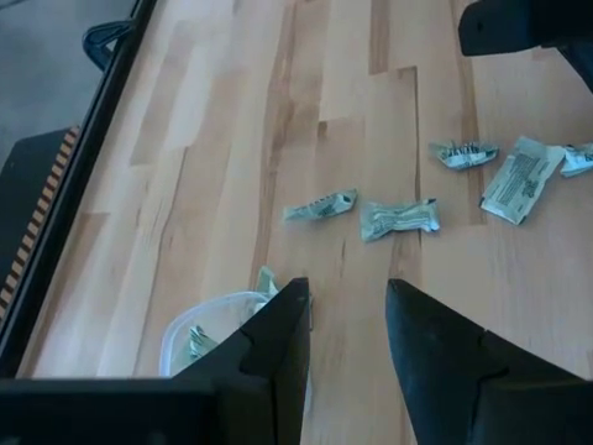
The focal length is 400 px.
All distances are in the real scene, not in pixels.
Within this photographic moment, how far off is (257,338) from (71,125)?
2467 millimetres

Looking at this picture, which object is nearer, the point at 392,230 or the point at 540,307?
the point at 540,307

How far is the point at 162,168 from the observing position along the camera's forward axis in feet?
1.348

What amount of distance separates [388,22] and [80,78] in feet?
8.127

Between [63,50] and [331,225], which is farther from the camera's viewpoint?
[63,50]

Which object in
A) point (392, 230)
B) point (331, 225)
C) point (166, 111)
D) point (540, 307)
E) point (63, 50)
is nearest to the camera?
point (540, 307)

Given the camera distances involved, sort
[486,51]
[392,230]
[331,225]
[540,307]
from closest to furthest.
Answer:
1. [486,51]
2. [540,307]
3. [392,230]
4. [331,225]

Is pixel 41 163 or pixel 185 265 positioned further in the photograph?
pixel 41 163

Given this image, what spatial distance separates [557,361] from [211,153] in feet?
1.057

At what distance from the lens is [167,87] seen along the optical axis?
0.470m

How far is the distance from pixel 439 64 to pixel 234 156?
197 mm

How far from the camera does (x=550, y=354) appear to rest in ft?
0.705

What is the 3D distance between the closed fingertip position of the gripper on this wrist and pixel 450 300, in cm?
16.4

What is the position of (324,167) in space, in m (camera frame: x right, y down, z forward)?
(0.023, -0.045, 0.331)

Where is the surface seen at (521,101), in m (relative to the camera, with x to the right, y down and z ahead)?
(0.166, -0.089, 0.287)

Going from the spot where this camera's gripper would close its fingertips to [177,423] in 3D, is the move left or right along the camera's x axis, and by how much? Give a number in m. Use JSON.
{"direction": "left", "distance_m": 0.025}

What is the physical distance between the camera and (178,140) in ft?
1.377

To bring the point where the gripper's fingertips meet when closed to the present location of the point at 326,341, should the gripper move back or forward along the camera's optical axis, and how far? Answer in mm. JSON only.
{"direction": "forward", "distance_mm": 160}

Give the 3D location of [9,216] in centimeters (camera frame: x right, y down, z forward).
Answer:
(-141.3, -2.7, 201.0)

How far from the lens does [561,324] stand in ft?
0.718

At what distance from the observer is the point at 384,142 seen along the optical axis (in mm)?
319

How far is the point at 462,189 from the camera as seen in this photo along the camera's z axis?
27.6cm

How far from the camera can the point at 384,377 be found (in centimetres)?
24.4

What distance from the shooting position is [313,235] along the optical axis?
12.12 inches

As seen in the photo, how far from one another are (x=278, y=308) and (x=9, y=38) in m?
3.844

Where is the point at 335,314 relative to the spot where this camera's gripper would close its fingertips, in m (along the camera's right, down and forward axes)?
(0.012, 0.043, 0.165)

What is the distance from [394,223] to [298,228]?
0.078 m
